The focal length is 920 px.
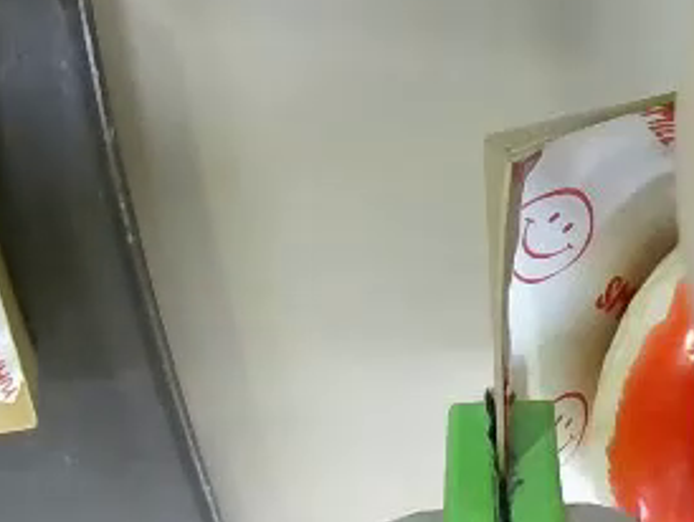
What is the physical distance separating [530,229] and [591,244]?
1.3cm

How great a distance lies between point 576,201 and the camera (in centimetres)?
14.8

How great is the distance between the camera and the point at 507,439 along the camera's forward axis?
0.131 meters

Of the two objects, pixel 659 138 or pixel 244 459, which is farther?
pixel 244 459

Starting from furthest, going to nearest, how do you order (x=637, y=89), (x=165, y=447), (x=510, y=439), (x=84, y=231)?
1. (x=165, y=447)
2. (x=84, y=231)
3. (x=637, y=89)
4. (x=510, y=439)

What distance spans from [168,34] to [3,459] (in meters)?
0.189

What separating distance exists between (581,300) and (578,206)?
1.9 centimetres

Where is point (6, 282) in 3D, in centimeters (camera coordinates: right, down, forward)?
(-12.0, 0.9, 30.8)

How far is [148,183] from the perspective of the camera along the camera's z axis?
1.031ft

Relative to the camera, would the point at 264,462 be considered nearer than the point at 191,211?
No

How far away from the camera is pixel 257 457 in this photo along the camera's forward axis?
355mm

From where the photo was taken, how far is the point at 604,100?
11.52 inches

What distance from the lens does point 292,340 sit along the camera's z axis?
334mm

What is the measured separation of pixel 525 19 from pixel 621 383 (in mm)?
159

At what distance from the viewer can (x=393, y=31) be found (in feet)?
0.947

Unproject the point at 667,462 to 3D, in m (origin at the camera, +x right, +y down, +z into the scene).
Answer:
(0.058, 0.039, 0.161)

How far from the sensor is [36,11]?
29.2cm
